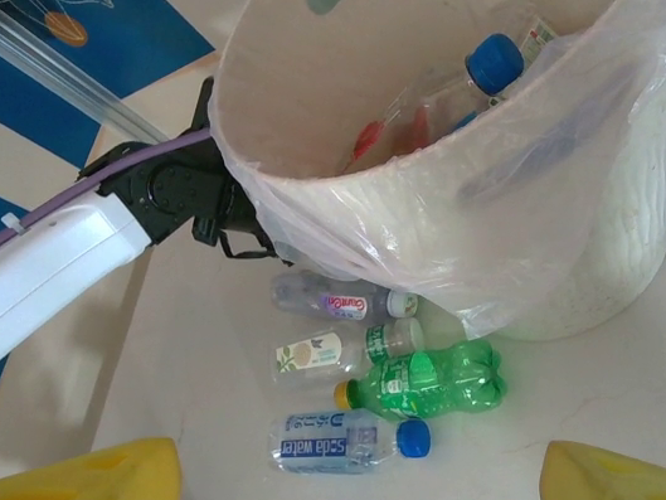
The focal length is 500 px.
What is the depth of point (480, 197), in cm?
21.1
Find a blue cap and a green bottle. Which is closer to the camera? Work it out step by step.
Blue cap: at (495, 66), depth ≈ 30.2 cm
Green bottle: at (433, 382), depth ≈ 42.2 cm
Comparison: 30.2 < 42.2
Closer: blue cap
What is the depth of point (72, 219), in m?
0.34
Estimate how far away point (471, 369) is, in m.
0.41
